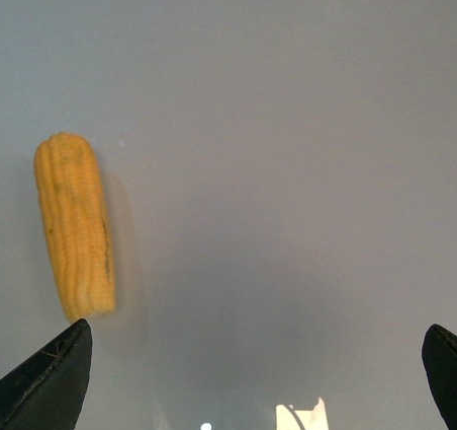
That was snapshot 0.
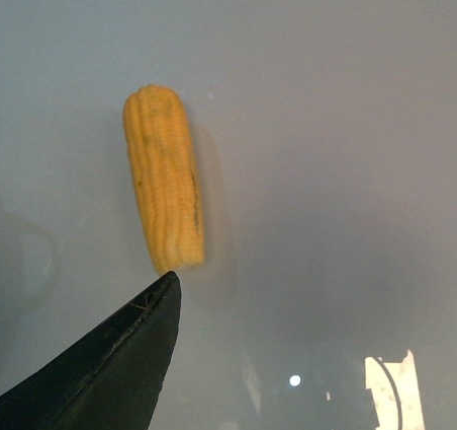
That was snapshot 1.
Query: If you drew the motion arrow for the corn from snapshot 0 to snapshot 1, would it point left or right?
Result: right
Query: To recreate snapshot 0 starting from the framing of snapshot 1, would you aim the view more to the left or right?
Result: right
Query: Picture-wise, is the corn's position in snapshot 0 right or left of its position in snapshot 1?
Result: left
